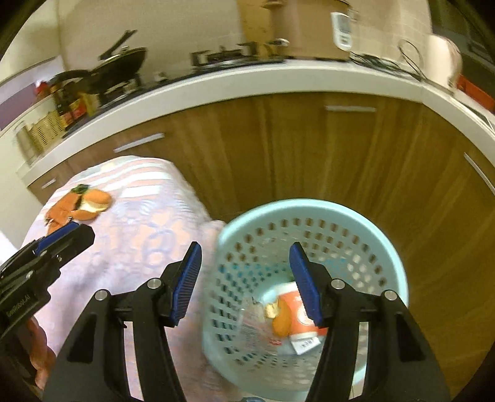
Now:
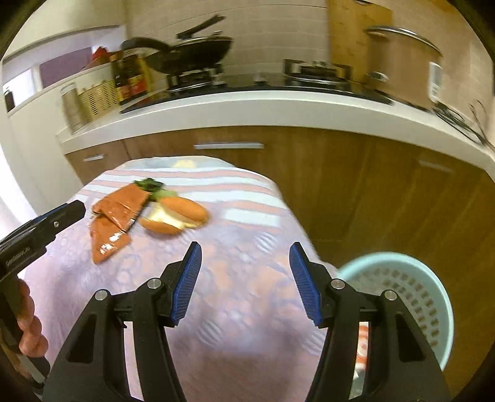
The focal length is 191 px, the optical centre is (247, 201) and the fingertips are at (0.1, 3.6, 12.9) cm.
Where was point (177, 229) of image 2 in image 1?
[94, 214]
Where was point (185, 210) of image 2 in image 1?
[97, 198]
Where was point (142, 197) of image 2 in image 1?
[75, 199]
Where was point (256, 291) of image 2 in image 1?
[135, 245]
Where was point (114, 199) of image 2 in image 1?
[57, 206]
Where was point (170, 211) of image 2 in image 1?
[90, 203]
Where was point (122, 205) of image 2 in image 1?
[63, 208]
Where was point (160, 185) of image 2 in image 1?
[87, 187]
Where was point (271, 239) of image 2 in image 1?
[150, 204]
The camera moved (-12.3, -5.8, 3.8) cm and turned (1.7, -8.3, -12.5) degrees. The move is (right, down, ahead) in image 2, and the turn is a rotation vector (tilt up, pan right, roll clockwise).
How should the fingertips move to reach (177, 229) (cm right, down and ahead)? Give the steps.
In image 1: (94, 214)
Lens distortion: too large to triangulate
Depth by eye ≈ 22.5 cm
Right of the camera ≈ -8.7 cm
Down from the camera ≈ 3.5 cm
From the fingertips = (right, down, depth) − fingertips = (-8.7, 3.5, 22.5) − (0.1, 3.6, 12.9) = (-8.8, -0.1, 9.6) cm
Between the fingers? no
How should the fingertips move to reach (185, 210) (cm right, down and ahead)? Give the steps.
In image 1: (97, 198)
Lens distortion: too large to triangulate
Depth by eye ≈ 23.2 cm
Right of the camera ≈ -7.7 cm
Down from the camera ≈ 1.2 cm
From the fingertips = (right, down, depth) − fingertips = (-7.7, 1.2, 23.2) − (0.1, 3.6, 12.9) = (-7.8, -2.4, 10.3) cm
Between the fingers? no
